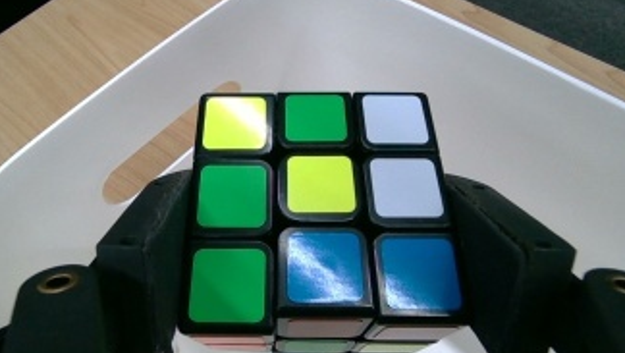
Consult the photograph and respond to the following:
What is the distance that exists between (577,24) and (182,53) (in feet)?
4.576

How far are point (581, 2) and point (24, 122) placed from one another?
1.468 meters

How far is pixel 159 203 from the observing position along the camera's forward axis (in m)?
0.078

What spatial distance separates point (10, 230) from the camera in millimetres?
141

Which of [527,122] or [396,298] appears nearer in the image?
[396,298]

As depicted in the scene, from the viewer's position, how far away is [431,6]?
0.378m

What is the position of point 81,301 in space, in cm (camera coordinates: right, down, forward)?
(-3.4, 1.8, 5.8)

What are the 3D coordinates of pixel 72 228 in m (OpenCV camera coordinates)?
(-0.102, 0.022, 0.170)

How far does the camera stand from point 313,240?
0.285 ft

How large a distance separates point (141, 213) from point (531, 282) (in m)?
0.067

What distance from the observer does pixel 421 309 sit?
8.2cm

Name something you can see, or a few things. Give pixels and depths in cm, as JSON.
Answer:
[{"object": "white bin", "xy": [550, 151], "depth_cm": 16.7}]

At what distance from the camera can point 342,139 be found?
100 millimetres

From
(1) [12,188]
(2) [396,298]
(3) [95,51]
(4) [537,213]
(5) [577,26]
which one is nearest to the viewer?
(2) [396,298]

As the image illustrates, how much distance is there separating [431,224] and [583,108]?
3.71 inches

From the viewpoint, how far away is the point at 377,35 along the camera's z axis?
0.609 feet

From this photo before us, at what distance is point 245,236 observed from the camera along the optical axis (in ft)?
0.286

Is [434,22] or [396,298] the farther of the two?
[434,22]
